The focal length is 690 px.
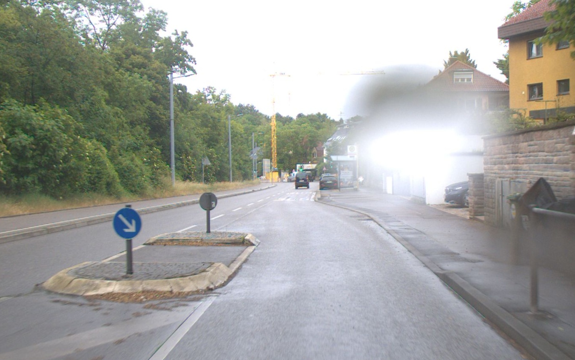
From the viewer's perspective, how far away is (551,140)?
14.0m

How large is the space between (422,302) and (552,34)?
5.93 metres

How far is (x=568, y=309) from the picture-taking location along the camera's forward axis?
22.7ft

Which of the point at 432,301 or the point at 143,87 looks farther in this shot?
the point at 143,87

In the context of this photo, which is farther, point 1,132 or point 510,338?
point 1,132

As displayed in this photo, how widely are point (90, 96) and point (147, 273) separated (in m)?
37.3

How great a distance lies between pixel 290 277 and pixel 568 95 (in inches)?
1362

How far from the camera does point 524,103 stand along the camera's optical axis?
43.1m

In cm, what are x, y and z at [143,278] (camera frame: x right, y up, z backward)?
(-186, -122, -911)

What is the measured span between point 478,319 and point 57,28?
3436 cm

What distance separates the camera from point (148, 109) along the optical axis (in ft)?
199

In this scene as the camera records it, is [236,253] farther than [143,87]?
No

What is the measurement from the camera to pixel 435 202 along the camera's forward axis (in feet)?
99.4

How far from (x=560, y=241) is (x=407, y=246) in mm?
3423

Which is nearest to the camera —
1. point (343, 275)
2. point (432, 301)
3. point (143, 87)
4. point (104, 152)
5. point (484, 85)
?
point (432, 301)

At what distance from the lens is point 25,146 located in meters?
28.4

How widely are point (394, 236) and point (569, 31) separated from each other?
7.08 meters

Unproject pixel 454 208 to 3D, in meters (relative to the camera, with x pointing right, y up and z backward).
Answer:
(6.59, -1.08, -26.84)

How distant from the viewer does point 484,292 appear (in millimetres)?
8130

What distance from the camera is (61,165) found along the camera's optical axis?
29.8 meters

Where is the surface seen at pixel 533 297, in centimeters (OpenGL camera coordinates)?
(278, -126, -759)

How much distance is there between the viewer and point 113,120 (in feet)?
155

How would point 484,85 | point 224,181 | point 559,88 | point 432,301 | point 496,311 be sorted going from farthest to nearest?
point 224,181 > point 484,85 > point 559,88 > point 432,301 > point 496,311
